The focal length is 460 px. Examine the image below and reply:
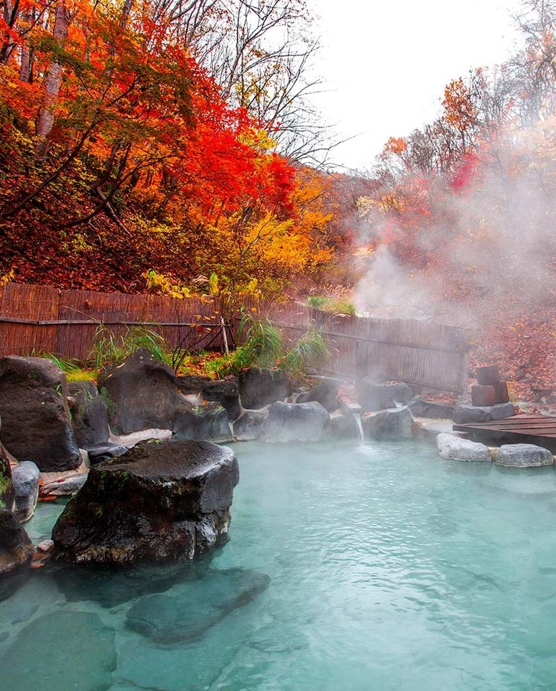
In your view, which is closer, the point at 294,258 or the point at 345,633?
the point at 345,633

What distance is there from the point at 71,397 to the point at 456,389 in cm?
626

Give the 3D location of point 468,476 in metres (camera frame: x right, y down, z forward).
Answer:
(2.28, 1.57, 5.50)

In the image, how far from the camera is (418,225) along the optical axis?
1872 cm

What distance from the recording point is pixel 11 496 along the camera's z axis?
12.0ft

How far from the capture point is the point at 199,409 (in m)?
6.58

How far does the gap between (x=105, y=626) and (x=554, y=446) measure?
558 cm

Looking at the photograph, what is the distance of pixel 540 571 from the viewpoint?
138 inches

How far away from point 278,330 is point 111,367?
319 cm

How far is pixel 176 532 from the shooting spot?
3.51 meters

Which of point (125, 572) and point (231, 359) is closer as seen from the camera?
point (125, 572)

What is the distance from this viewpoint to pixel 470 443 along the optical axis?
6.12 m

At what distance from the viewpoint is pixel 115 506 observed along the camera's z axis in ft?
11.3

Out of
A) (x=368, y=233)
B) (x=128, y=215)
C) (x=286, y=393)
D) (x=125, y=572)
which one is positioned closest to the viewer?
(x=125, y=572)

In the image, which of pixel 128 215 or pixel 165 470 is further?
pixel 128 215

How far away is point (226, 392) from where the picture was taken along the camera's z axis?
703cm

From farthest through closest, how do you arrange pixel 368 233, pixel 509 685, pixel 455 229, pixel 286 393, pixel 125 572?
pixel 368 233 > pixel 455 229 > pixel 286 393 > pixel 125 572 > pixel 509 685

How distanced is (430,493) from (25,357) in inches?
183

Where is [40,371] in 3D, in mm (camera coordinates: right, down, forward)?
(-2501, 274, 4848)

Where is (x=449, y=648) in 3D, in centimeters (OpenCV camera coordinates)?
(100, 177, 269)

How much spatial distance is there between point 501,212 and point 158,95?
41.3 feet

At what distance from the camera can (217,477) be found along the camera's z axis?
3.73m

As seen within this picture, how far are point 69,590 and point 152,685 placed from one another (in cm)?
105
